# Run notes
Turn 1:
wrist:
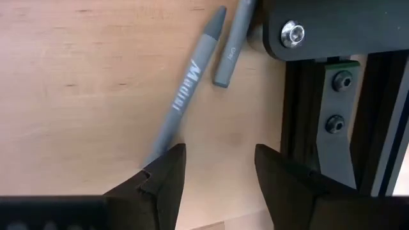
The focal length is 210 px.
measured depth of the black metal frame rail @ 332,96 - 90 mm
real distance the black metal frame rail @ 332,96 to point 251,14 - 50 mm
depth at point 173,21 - 84 mm
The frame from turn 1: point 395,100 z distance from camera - 107 mm
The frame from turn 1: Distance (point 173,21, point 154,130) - 49 mm
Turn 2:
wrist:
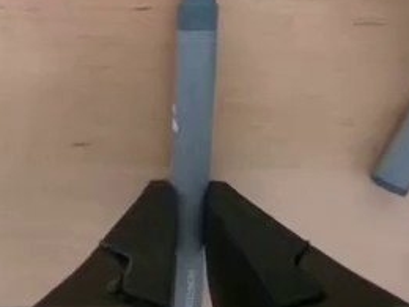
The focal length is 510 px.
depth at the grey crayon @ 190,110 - 97 mm
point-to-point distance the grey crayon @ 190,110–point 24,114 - 32 mm
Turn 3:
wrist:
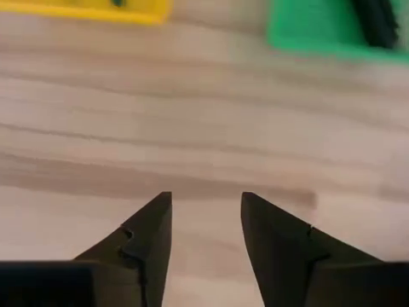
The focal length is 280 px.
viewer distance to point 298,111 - 223 mm
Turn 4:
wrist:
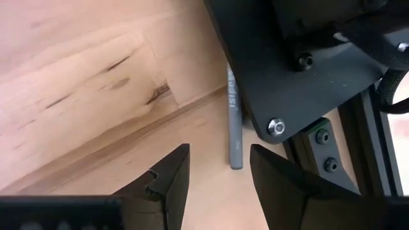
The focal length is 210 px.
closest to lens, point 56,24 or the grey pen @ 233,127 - point 56,24
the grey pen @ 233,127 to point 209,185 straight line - 37 mm
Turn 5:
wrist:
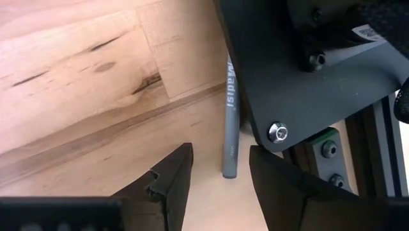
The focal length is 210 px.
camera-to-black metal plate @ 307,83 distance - 97 mm
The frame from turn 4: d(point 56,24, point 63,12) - 7 mm
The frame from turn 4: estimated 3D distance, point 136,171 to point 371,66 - 149 mm
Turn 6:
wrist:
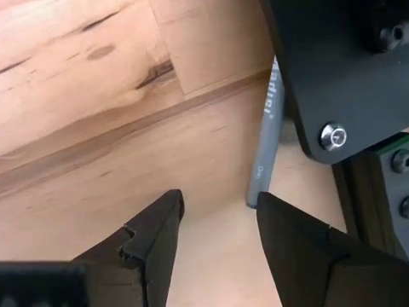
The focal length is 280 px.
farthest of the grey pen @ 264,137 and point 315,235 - the grey pen @ 264,137
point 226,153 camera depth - 107 mm
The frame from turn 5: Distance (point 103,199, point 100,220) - 4 mm
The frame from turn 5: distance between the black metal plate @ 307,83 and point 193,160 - 66 mm
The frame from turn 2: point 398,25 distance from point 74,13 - 62 mm
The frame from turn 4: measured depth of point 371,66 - 122 mm
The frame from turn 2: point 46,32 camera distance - 92 mm
